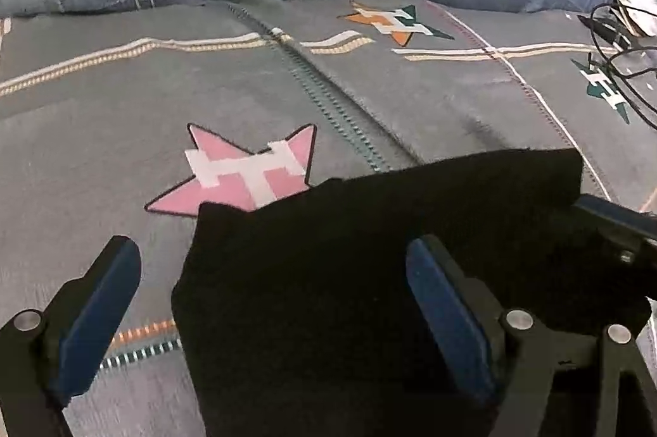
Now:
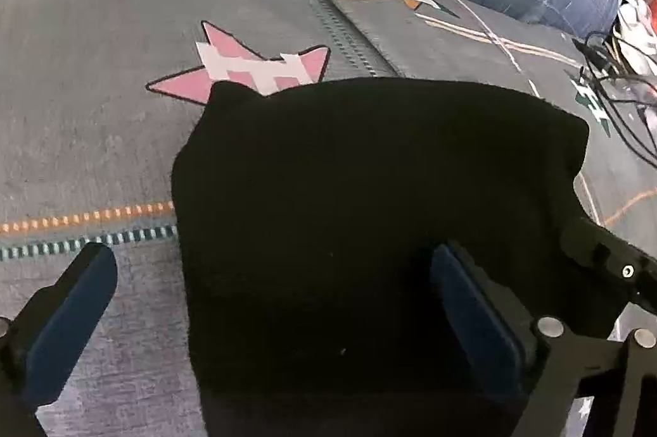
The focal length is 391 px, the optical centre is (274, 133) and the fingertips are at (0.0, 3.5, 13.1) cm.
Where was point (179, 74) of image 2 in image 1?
[173, 189]
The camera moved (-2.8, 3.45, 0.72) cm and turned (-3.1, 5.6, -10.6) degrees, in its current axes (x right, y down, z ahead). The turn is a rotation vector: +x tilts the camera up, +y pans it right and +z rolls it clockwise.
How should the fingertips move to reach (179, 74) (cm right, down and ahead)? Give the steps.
In image 1: (173, 189)
Lens distortion: small
Corrected for the turn = (173, 189) rotated by (3.1, -5.6, 10.6) degrees = (125, 146)
Parallax in y = 146 − 74 = 72 px
Pixels from centre = 146 − 133 = 13 px
Depth = (focal length × move down − pixels from centre × move ahead) / parallax = (391 × 3.45 − 13 × 0.72) / 72 = (1348.95 − 9.36) / 72 = 1339.59 / 72 = 18.6 cm
Right of the camera = (x − centre x) × depth / focal length = (179 − 274) × 18.6 / 391 = -4.5 cm
Down from the camera = (y − centre y) × depth / focal length = (74 − 133) × 18.6 / 391 = -2.8 cm
From the fingertips = (right, down, depth) − fingertips = (-4.5, -2.8, 18.6) − (0.0, 3.5, 13.1) = (-4.5, -6.3, 5.5) cm
Between the fingers? no
